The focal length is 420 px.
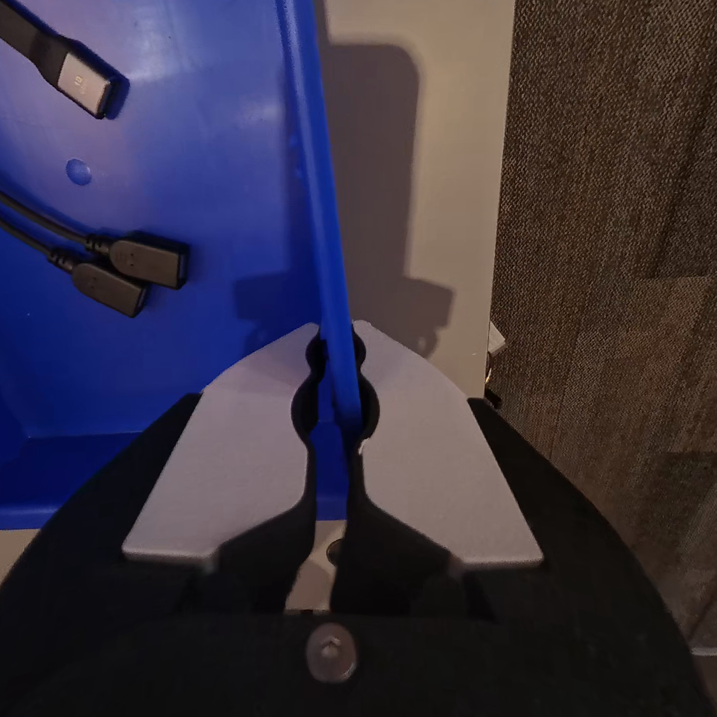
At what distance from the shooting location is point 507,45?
0.15m

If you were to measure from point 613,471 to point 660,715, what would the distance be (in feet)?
4.55

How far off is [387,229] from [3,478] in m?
0.23

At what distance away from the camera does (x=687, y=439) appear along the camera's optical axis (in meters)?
1.17

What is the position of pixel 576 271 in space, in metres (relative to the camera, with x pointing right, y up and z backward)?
(0.463, 0.189, -0.943)

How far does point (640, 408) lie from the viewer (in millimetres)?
1122

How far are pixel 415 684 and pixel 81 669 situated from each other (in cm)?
3.7

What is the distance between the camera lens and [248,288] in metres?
0.19

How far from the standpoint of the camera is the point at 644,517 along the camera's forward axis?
1.32 m

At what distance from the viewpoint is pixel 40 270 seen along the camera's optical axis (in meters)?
0.18

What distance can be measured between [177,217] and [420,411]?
0.458 ft

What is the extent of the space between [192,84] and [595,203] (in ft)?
3.01

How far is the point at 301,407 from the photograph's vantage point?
0.10 meters

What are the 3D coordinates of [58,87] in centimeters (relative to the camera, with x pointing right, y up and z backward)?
(-10.8, 9.7, -14.5)

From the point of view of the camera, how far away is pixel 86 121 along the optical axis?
0.15m

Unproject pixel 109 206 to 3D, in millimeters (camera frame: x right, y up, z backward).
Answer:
(-105, 64, -171)

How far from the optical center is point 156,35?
142 millimetres
